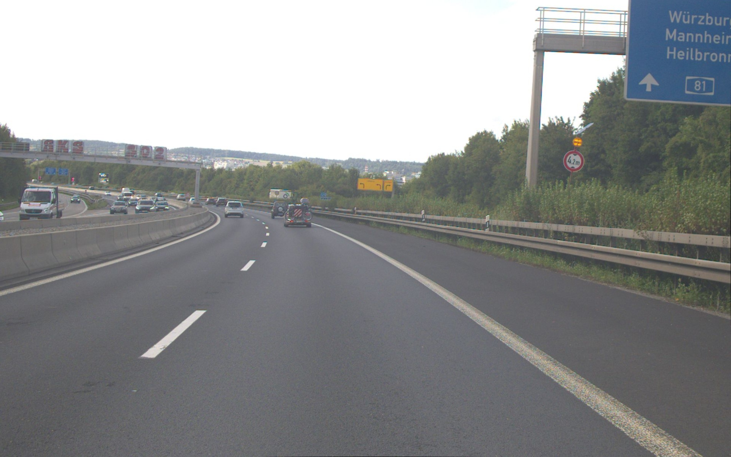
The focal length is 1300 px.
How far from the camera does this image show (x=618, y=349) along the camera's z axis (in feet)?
46.6

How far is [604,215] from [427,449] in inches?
979

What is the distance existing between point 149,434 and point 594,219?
981 inches

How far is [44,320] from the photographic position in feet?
55.9

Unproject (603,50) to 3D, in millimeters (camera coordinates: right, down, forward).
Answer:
(8825, -6330, 47821)

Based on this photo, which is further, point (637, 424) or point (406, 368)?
point (406, 368)

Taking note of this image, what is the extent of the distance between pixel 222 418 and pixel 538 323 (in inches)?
337

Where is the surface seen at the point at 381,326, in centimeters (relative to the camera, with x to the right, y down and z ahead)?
(23, 129, 1650)

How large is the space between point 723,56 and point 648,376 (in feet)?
124

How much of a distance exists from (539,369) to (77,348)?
16.2ft

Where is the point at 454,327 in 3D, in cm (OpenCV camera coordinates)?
(116, 129, 1645)

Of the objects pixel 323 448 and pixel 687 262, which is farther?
pixel 687 262

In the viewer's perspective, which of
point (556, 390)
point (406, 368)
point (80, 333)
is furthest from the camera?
point (80, 333)

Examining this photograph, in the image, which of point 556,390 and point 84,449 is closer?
point 84,449

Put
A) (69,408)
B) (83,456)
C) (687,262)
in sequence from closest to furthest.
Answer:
1. (83,456)
2. (69,408)
3. (687,262)

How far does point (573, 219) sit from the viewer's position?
3523cm

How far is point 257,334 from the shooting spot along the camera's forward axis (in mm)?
15396

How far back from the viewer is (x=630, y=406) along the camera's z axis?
33.2ft

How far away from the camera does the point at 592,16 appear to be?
4844cm

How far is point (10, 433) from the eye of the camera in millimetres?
8796

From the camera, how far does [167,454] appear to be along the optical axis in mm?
8035

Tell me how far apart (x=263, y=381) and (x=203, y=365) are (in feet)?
3.83

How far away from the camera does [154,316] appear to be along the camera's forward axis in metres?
17.8
